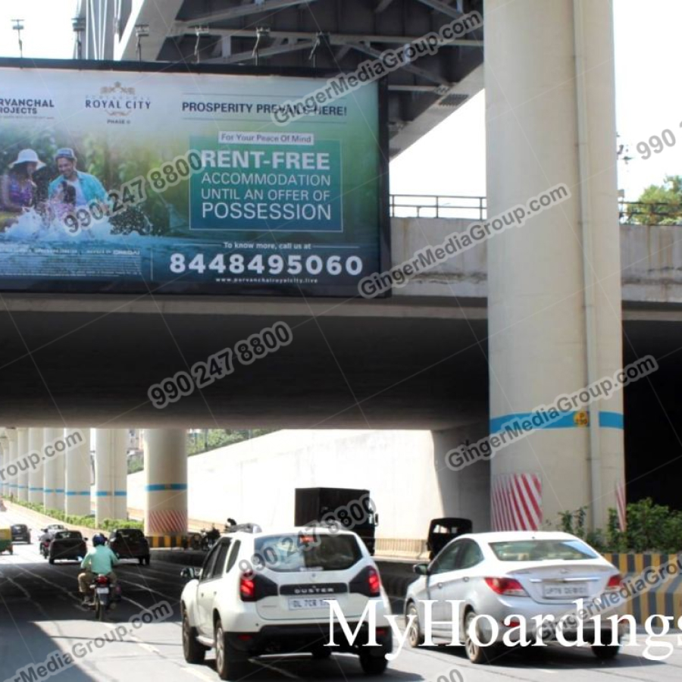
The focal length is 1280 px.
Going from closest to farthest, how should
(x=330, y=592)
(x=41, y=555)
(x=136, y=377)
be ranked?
(x=330, y=592), (x=136, y=377), (x=41, y=555)

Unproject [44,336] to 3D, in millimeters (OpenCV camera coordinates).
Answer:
(-6972, -98, 30156)

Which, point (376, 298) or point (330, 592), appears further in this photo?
point (376, 298)

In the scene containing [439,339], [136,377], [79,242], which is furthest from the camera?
[136,377]

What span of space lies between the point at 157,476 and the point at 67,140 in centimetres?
5142

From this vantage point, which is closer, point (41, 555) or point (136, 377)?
point (136, 377)

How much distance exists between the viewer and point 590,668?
45.3 feet

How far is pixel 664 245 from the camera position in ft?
92.6

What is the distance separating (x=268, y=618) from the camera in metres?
13.2

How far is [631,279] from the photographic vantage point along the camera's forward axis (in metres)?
28.2

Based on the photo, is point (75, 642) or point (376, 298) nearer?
point (75, 642)

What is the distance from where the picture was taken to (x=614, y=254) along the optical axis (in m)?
26.2

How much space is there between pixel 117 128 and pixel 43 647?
498 inches

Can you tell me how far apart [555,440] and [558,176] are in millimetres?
5315

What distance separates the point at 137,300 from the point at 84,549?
102 ft

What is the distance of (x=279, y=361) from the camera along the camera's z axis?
3431cm

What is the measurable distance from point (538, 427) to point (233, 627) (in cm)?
1316

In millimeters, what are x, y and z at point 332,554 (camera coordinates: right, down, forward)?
(-94, 2296, 13812)

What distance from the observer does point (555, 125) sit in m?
26.0

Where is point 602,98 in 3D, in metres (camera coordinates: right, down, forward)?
(5.37, -4.98, 26.33)

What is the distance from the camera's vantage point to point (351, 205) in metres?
27.5

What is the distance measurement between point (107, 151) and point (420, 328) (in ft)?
27.3

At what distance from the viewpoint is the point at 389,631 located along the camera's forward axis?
45.0 ft
